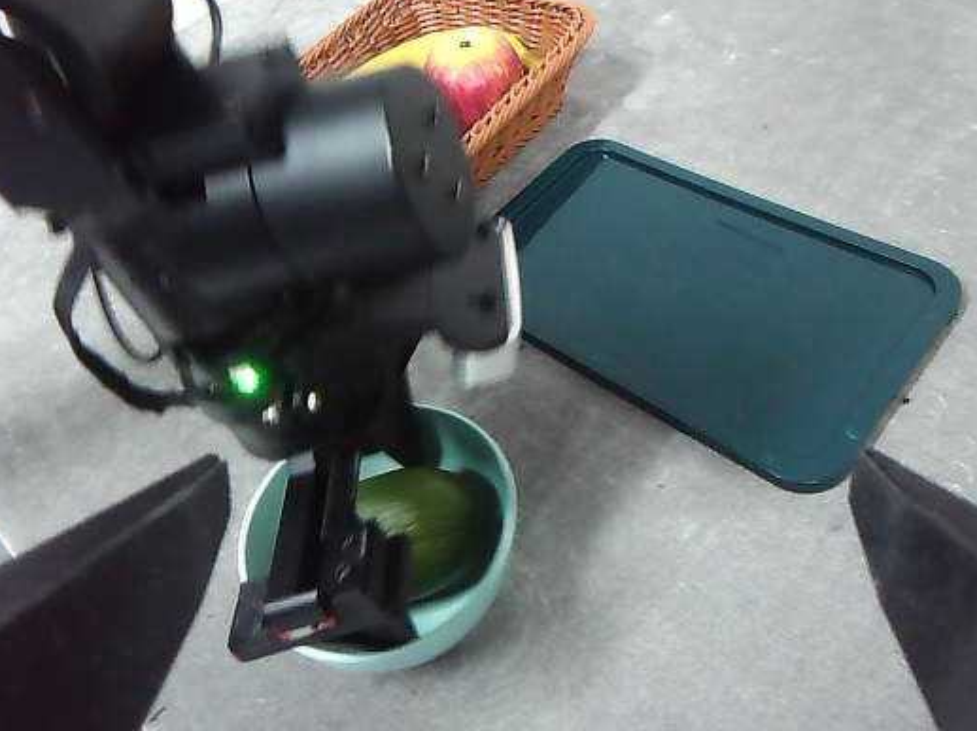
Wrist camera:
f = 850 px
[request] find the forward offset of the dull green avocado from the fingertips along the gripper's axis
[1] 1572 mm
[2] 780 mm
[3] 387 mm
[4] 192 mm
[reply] 4
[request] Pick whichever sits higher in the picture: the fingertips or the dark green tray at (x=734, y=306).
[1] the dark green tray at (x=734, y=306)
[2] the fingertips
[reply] 1
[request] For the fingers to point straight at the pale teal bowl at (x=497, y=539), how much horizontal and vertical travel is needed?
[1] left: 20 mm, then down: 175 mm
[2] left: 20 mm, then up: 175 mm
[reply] 1
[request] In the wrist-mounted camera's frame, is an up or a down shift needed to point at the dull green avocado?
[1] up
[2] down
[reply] 2
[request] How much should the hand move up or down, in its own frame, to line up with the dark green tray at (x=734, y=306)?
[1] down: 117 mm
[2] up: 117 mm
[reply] 1
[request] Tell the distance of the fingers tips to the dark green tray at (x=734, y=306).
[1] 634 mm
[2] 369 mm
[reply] 2
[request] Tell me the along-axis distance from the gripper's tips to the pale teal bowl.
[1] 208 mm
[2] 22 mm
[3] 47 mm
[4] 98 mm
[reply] 1
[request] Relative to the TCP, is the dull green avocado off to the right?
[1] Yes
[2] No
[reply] 2
